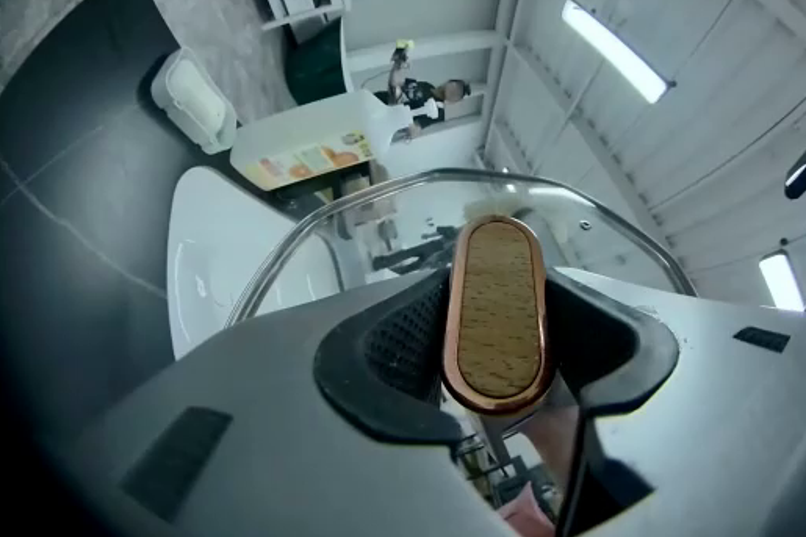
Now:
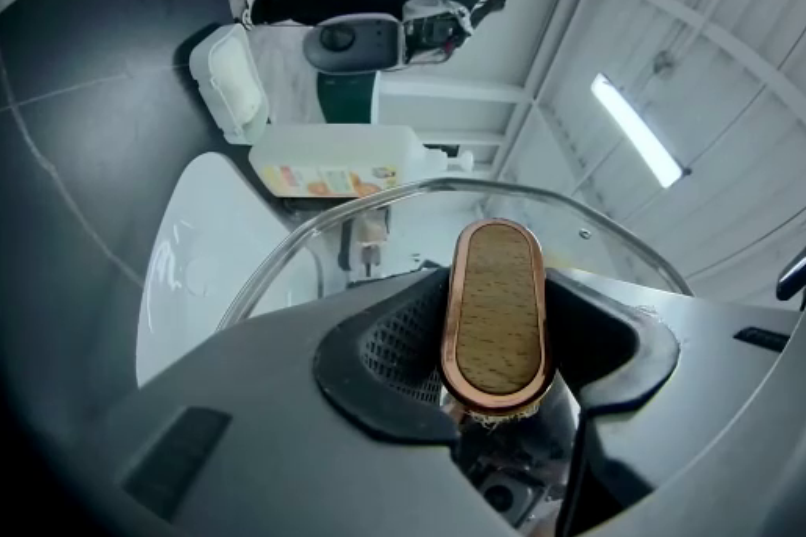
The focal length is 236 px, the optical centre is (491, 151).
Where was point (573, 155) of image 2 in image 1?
[558, 88]
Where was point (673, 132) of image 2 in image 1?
[652, 47]
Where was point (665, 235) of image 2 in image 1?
[660, 150]
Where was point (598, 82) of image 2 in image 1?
[569, 9]
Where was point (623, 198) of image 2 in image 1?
[614, 120]
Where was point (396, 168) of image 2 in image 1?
[363, 131]
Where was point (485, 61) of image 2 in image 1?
[451, 12]
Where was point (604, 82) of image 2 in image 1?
[575, 7]
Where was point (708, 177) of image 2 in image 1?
[693, 87]
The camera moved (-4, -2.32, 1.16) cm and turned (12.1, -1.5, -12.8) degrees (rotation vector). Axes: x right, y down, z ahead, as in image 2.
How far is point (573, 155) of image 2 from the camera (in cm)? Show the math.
Match in image 1: (558, 88)
Lens distortion: small
Without the rotation = (558, 88) rotated by (-12.1, 1.5, 12.8) degrees = (569, 155)
Parallax in x = 569 − 573 = -4 px, too small to triangulate
Depth ≈ 289.4 cm
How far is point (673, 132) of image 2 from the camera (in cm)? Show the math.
Match in image 1: (652, 47)
Lens distortion: too large to triangulate
Depth ≈ 166.8 cm
